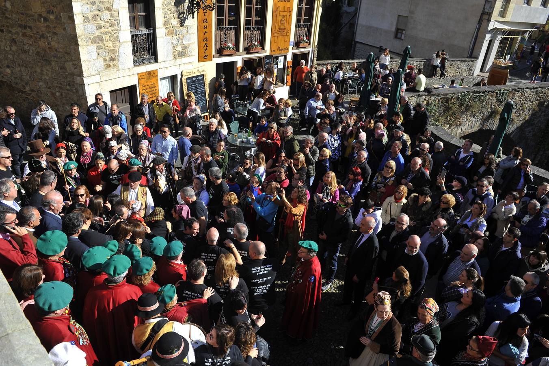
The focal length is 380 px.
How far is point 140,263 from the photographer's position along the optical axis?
4.17 m

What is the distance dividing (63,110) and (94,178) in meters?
5.75

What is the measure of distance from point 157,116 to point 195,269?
8.51 meters

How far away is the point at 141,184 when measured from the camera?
6.56m

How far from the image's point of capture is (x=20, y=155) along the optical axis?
8.93 m

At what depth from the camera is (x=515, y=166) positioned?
325 inches

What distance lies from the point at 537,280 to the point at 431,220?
2.04 metres

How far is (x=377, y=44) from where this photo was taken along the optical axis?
29484 millimetres

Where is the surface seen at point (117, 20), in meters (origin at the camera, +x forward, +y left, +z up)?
(10.97, 4.55, 4.71)

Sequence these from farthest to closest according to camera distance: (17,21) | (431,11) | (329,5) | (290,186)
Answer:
(329,5) > (431,11) > (17,21) > (290,186)

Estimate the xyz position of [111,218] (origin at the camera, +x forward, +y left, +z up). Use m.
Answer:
(5.83, 2.53, -0.55)

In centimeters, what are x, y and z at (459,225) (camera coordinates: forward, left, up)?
(642, -315, -72)

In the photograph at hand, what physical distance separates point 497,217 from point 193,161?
5885mm

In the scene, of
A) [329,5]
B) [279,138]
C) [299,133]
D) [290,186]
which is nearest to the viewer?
[290,186]

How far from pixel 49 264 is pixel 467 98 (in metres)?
16.9

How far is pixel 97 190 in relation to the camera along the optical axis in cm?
672

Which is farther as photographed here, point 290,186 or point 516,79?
point 516,79

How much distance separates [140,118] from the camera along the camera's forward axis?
29.2 feet

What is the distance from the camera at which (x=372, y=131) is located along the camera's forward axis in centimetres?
977

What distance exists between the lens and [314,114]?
12.6m

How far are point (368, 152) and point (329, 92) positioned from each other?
5.46 metres

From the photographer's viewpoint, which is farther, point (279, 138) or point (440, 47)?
point (440, 47)

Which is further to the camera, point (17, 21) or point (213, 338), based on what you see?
point (17, 21)
